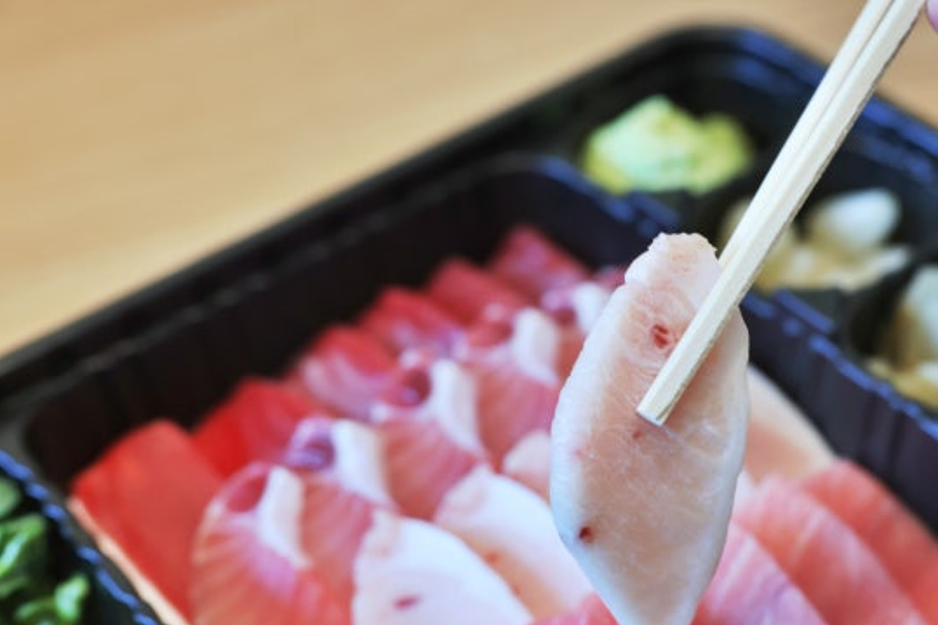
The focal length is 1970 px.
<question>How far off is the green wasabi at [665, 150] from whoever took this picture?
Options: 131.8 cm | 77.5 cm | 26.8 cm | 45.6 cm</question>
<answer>45.6 cm</answer>
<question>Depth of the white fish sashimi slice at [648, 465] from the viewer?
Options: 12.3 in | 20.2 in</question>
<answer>12.3 in</answer>
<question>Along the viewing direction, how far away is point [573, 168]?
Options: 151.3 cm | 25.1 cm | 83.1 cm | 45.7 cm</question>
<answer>45.7 cm</answer>
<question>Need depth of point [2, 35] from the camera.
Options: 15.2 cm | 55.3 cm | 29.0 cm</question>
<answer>55.3 cm</answer>
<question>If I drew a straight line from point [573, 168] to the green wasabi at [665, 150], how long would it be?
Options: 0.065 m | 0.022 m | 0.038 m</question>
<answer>0.022 m</answer>
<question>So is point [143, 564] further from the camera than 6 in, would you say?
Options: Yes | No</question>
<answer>Yes</answer>
